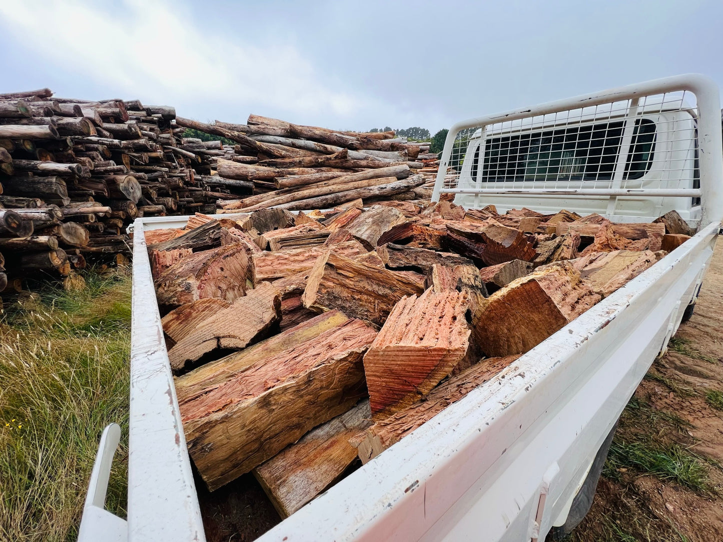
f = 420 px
1. What is the true length of the window glass, not its size in pixels, in metres? Format: JSON
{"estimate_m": 1.1}
2. the depth at the window glass, in metres? Format: JSON
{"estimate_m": 2.5}
3. Tell me the actual length of the wire mesh panel. (in metres) Format: JSON
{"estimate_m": 1.5}
